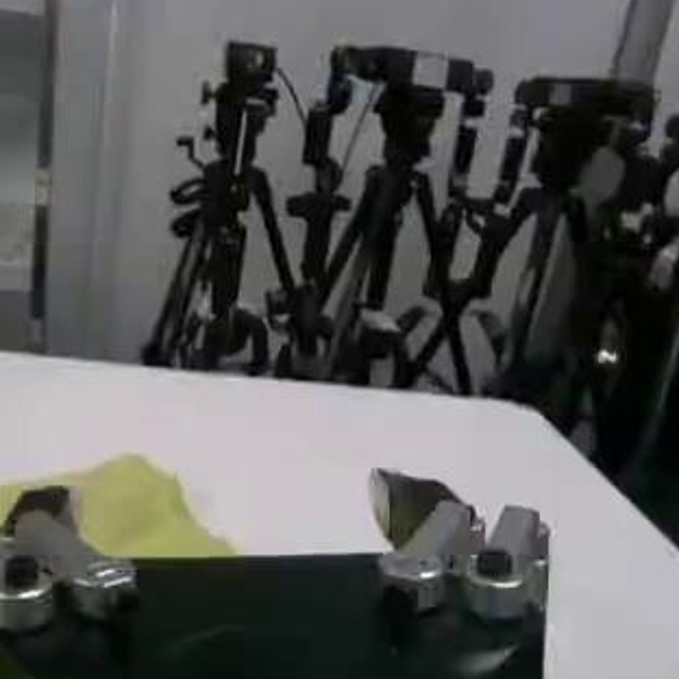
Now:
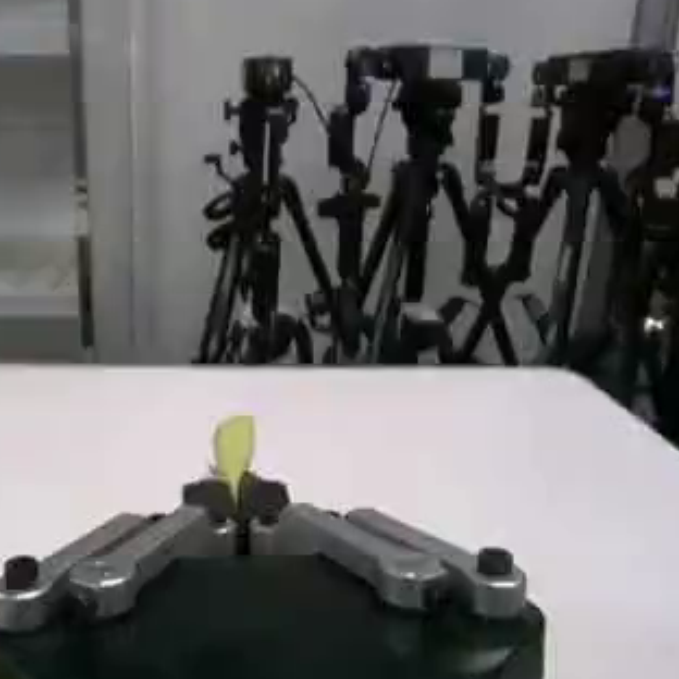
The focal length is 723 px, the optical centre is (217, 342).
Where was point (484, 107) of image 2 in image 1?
[463, 121]
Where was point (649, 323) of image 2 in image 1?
[602, 354]
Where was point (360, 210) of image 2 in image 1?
[329, 210]
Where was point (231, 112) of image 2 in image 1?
[209, 96]
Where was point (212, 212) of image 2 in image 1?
[179, 196]
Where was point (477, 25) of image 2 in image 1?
[466, 40]
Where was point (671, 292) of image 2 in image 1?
[623, 323]
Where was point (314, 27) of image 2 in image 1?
[306, 24]
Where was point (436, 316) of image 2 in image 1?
[394, 326]
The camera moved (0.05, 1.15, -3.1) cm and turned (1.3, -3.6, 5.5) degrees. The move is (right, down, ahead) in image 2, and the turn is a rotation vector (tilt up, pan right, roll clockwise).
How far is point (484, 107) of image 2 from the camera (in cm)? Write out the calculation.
In image 1: (463, 121)
Lens distortion: small
Corrected for the turn = (463, 121) rotated by (-1.3, 3.6, -5.5) degrees = (491, 109)
Shift in x = 491 - 484 = 7 px, too small to triangulate
Depth by eye ~ 125.2 cm
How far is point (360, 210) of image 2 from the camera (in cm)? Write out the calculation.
In image 1: (329, 210)
Lens distortion: small
Corrected for the turn = (329, 210) rotated by (-1.3, 3.6, -5.5) degrees = (363, 213)
Shift in x = 363 - 360 = 3 px, too small to triangulate
Depth by eye ~ 111.1 cm
